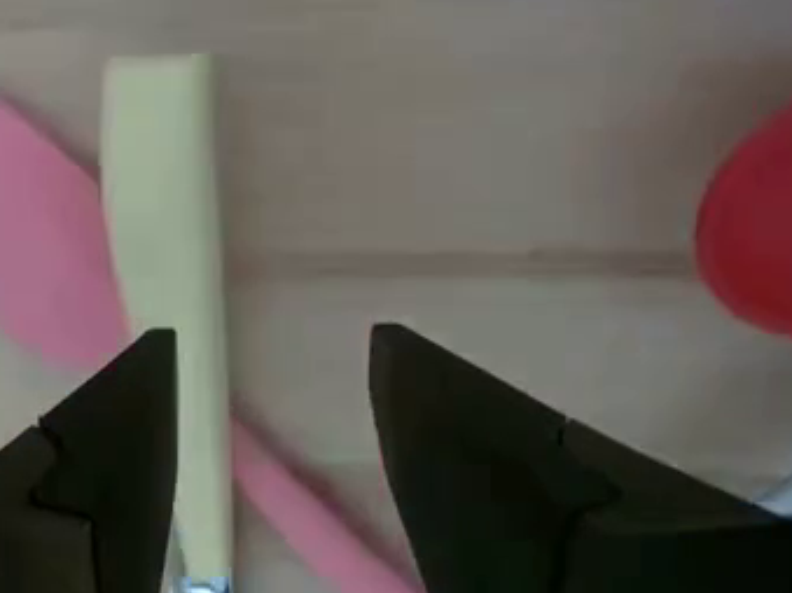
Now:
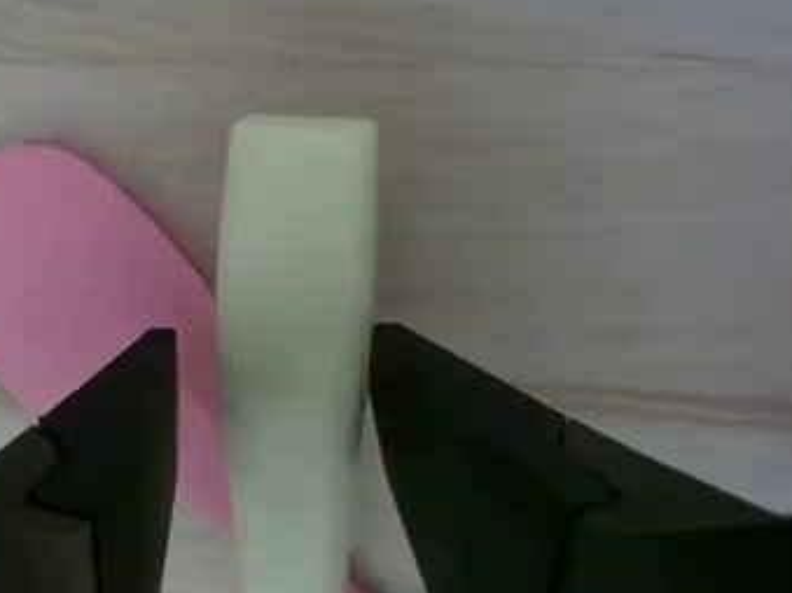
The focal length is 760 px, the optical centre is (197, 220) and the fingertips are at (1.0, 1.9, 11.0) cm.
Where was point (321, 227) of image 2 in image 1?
[172, 143]
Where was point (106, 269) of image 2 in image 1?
[31, 194]
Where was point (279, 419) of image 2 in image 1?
[163, 290]
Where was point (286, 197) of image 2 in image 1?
[150, 119]
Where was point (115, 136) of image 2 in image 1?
[29, 87]
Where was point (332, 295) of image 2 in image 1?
[192, 190]
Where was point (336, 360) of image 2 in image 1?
[200, 240]
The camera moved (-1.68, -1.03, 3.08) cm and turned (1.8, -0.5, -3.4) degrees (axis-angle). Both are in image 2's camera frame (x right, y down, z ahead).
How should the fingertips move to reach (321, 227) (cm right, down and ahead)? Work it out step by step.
Same point in image 1: (172, 143)
Lens distortion: small
With the camera's turn undone = (172, 143) rotated by (-1.8, 0.5, 3.4) degrees = (183, 166)
Parallax in x = 183 - 321 = -138 px
Pixels from centre = 183 - 197 = -14 px
Depth = (focal length * move right - pixels from centre * move ahead) / parallax = (760 * (-1.68) - (-14) * 3.08) / (-138) = (-1276.8 - (-43.12)) / (-138) = -1233.68 / (-138) = 8.9 cm
Right of the camera = (x - centre x) * depth / focal length = (321 - 197) * 8.9 / 760 = 1.5 cm
Down from the camera = (y - centre y) * depth / focal length = (227 - 220) * 8.9 / 760 = 0.1 cm
Offset = (right, down, depth) - fingertips = (1.5, 0.1, 8.9) - (1.0, 1.9, 11.0) = (0.5, -1.8, -2.1) cm
Between the fingers? no
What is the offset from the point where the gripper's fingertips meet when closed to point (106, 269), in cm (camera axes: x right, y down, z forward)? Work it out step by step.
Same point in image 1: (31, 194)
Lens distortion: small
With the camera's turn undone = (31, 194) rotated by (-1.8, 0.5, 3.4) degrees = (39, 208)
Parallax in x = 39 - 106 = -67 px
Pixels from centre = 39 - 197 = -158 px
Depth = (focal length * move right - pixels from centre * move ahead) / parallax = (760 * (-1.68) - (-158) * 3.08) / (-67) = (-1276.8 - (-486.64)) / (-67) = -790.16 / (-67) = 11.8 cm
Right of the camera = (x - centre x) * depth / focal length = (106 - 197) * 11.8 / 760 = -1.4 cm
Down from the camera = (y - centre y) * depth / focal length = (269 - 220) * 11.8 / 760 = 0.8 cm
Offset = (right, down, depth) - fingertips = (-1.4, 0.8, 11.8) - (1.0, 1.9, 11.0) = (-2.4, -1.1, 0.8) cm
Between the fingers? maybe
